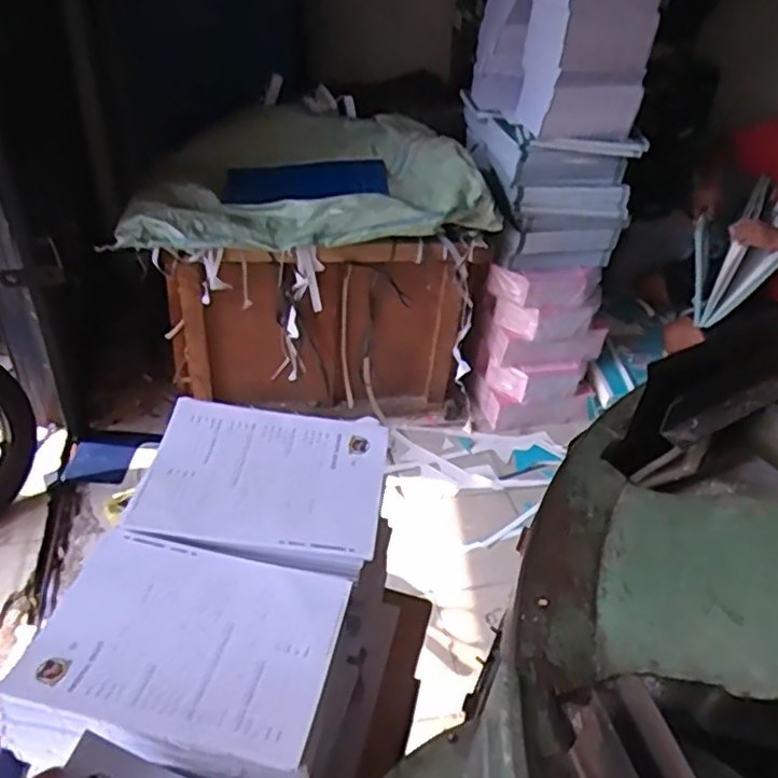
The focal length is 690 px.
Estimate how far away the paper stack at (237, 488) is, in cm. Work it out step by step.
Opposite edges: (154, 458), (381, 505)
Real span ~ 24.9 cm
Span in the image = sqrt((381 - 154)**2 + (505 - 458)**2) = 232 px
Depth = focal length * real span / span in the image = 690 * 24.9 / 232 = 74.1 cm
